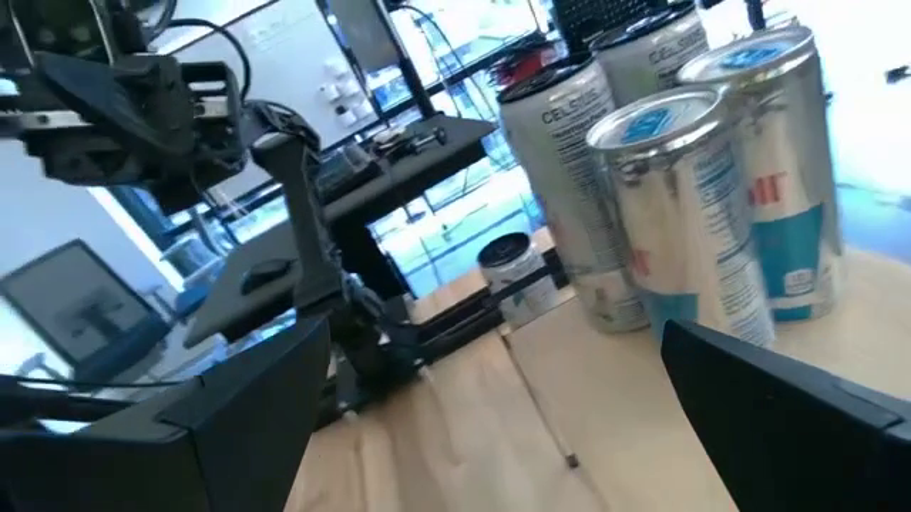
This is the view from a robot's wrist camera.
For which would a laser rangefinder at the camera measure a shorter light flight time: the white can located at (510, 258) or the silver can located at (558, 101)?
the silver can
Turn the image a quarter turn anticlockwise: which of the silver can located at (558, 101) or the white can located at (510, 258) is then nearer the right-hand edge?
the white can
